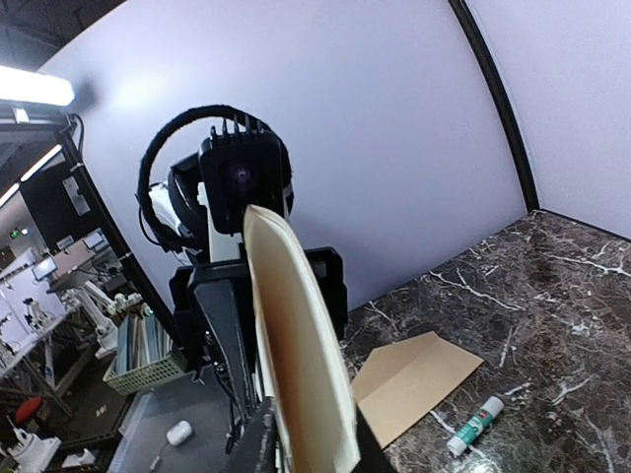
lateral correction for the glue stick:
Right.
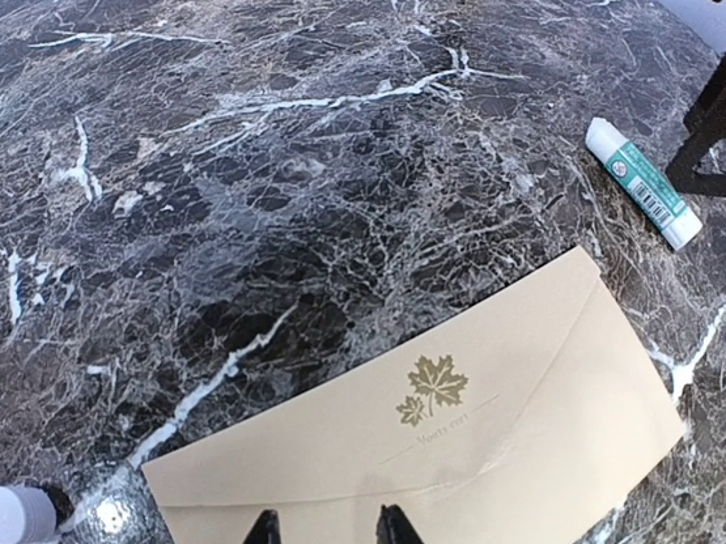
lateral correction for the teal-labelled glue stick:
Right.
